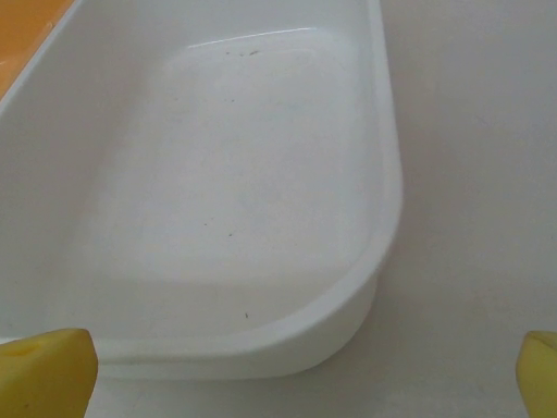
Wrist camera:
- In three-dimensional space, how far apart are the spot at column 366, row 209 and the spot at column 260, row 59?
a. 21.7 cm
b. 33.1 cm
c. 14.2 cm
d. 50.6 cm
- c. 14.2 cm
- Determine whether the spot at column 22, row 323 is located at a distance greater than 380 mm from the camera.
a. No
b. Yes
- a. No
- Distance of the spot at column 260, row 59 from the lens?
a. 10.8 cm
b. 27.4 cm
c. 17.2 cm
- b. 27.4 cm
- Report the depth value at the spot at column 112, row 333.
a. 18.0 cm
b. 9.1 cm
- a. 18.0 cm
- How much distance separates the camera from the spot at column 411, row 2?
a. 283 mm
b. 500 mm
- a. 283 mm
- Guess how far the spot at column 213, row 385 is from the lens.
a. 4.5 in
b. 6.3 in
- b. 6.3 in
